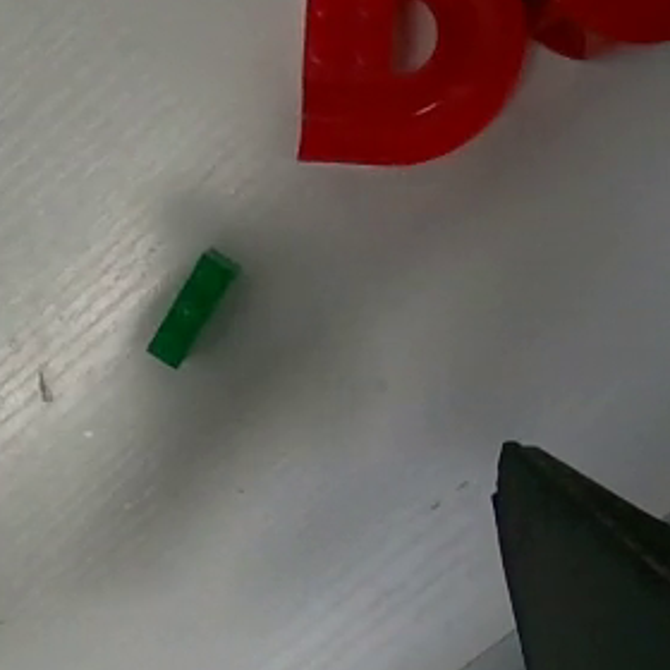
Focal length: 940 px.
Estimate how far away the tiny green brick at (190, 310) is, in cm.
19.3
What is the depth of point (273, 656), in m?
0.213
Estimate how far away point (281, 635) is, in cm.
21.2
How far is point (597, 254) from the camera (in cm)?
18.8
